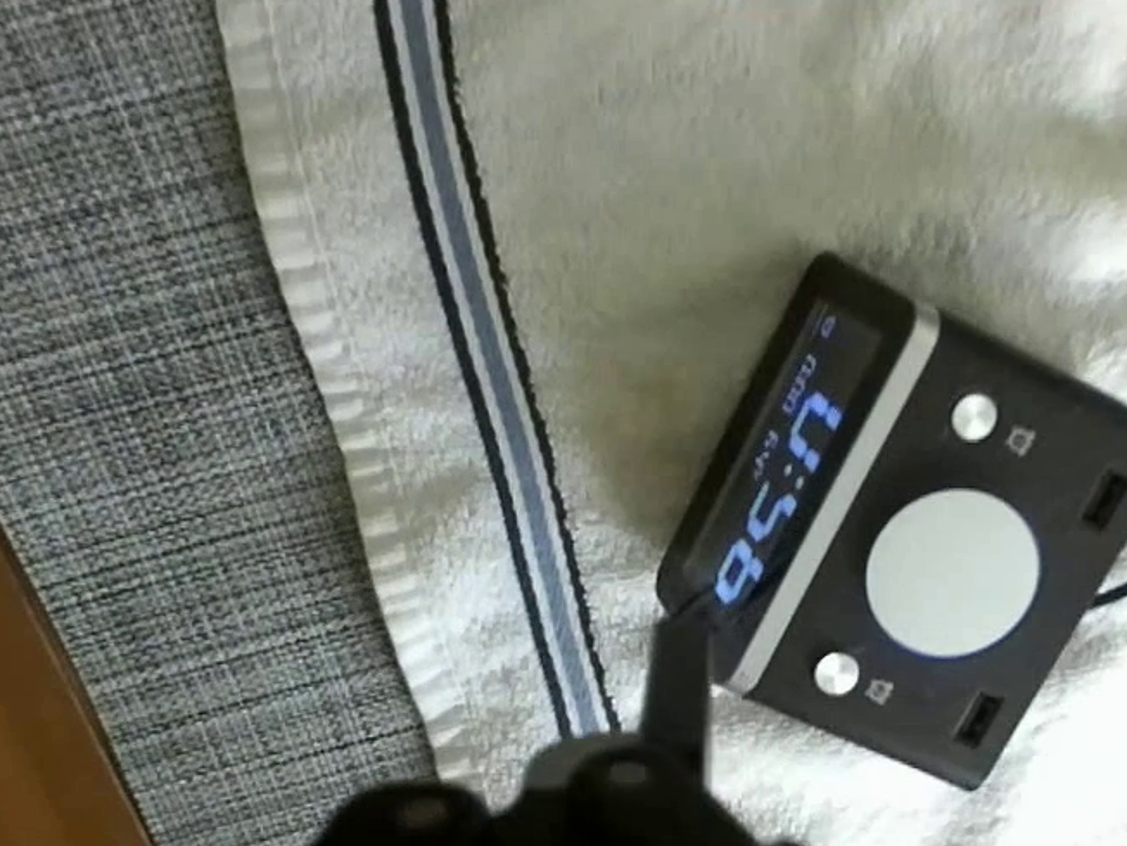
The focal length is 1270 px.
Planning a pinch grasp on the alarm clock: how wide is it?
(A) 97 mm (B) 27 mm (C) 64 mm (D) 42 mm
-> A
What's the depth to the alarm clock?
(A) 278 mm (B) 138 mm (C) 68 mm
-> A
